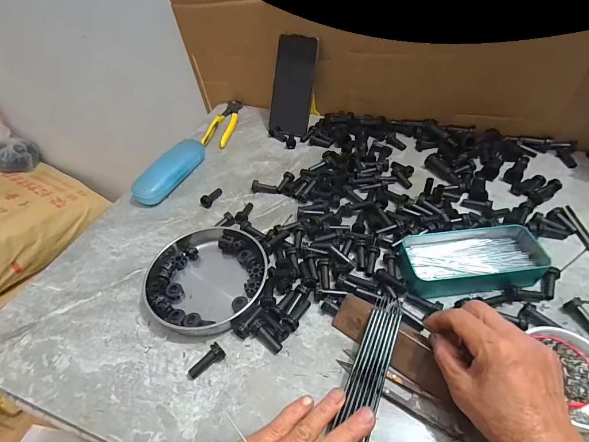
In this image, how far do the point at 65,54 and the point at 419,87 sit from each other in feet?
4.735

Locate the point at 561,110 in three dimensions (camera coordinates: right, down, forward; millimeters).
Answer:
(455, -188, 579)

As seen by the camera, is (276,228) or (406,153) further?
(406,153)

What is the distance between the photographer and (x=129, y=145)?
1.678 metres

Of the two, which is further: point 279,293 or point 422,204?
point 422,204

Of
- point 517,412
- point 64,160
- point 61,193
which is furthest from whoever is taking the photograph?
point 64,160

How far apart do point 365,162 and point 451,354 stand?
348 millimetres

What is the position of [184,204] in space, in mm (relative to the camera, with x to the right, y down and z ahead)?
(-172, -26, 528)

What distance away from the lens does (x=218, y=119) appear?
2.302ft

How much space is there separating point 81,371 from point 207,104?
0.621m

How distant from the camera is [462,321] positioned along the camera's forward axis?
28.3 centimetres

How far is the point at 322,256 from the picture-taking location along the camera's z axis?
42.4cm

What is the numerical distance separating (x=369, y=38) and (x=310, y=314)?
51.5 cm

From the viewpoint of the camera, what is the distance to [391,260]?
0.412 m

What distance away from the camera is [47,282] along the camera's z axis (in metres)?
0.434

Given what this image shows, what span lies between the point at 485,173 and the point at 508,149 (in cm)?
8.9

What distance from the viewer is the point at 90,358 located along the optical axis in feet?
1.186

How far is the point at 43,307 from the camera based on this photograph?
1.338ft

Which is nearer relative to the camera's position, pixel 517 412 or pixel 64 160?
pixel 517 412

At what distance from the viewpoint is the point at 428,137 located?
612mm

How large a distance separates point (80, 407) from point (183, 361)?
0.100 m

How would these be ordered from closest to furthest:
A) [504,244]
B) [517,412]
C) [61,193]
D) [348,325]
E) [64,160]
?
[517,412] < [348,325] < [504,244] < [61,193] < [64,160]

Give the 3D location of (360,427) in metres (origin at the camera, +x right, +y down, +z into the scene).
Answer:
(0.054, 0.169, 0.277)
